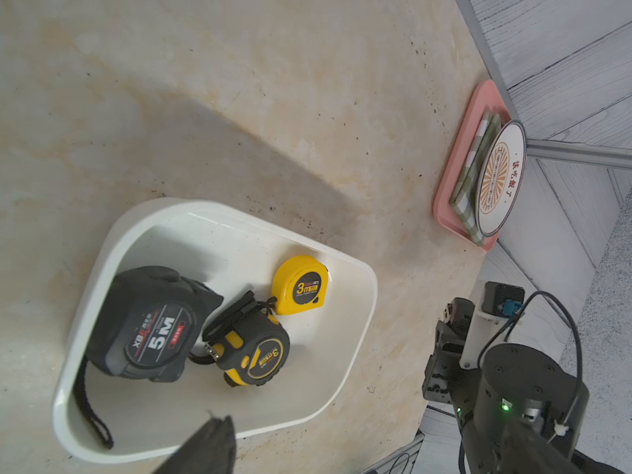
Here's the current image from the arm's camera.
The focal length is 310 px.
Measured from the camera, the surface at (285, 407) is 12.3 in away.
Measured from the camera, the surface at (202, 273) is 10.7 in away.
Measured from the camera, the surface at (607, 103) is 18.5 in away.
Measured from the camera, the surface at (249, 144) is 10.6 in away.
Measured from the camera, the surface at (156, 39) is 8.4 in away.
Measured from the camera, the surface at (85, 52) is 7.7 in away.
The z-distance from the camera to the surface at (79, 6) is 7.5 in.
